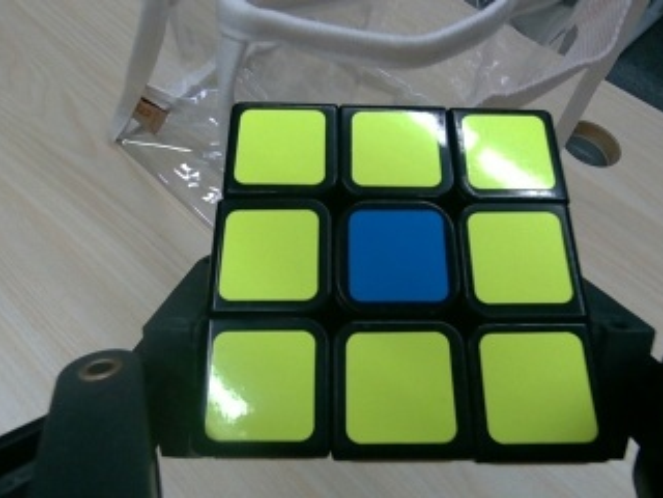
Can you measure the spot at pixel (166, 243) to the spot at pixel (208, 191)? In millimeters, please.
It's about 45 millimeters.
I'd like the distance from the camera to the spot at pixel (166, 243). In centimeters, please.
About 28.1 centimeters.
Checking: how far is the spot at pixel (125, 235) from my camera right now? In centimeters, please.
Roughly 28.1 centimeters.
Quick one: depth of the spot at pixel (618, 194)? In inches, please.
13.2 inches, roughly.
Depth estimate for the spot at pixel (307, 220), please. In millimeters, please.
Approximately 67 millimeters.
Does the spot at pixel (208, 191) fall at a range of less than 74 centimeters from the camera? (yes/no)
Yes.
